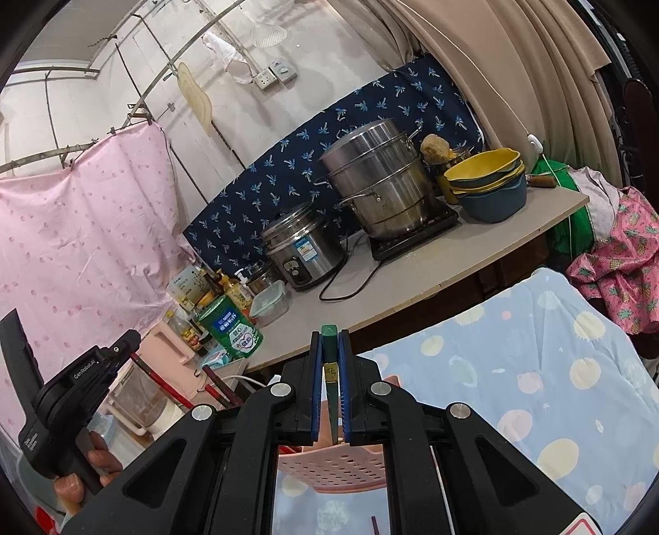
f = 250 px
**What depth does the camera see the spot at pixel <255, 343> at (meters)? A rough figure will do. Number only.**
0.75

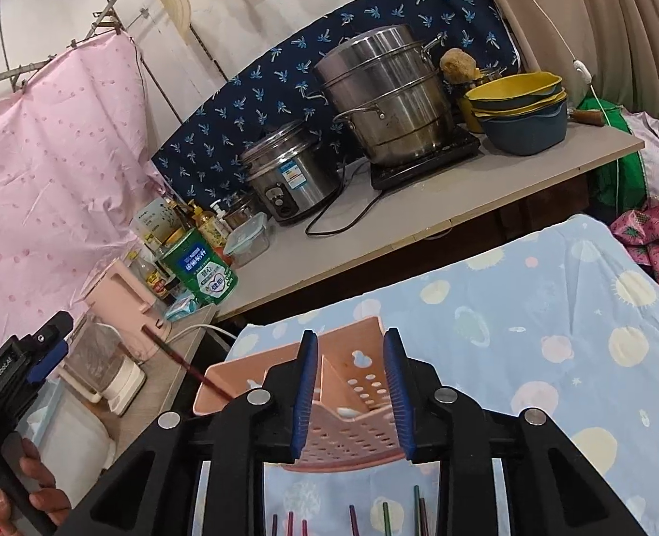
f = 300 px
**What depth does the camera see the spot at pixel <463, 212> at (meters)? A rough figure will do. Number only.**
0.48

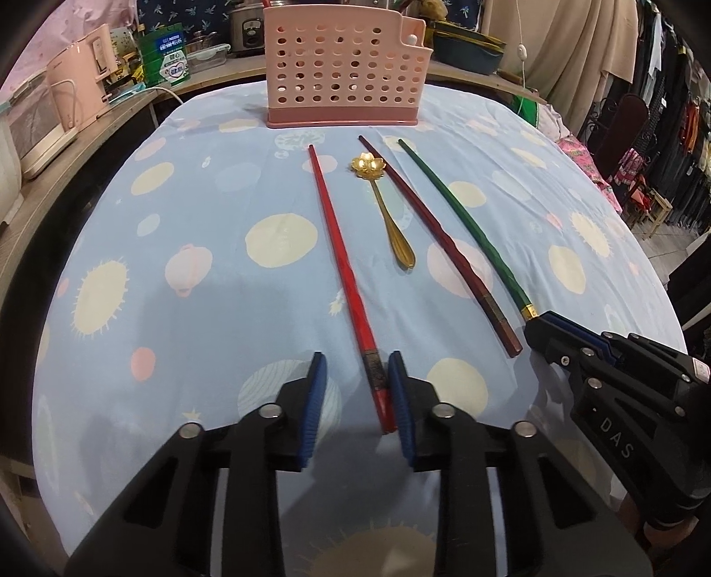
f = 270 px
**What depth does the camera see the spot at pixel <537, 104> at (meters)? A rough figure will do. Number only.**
0.66

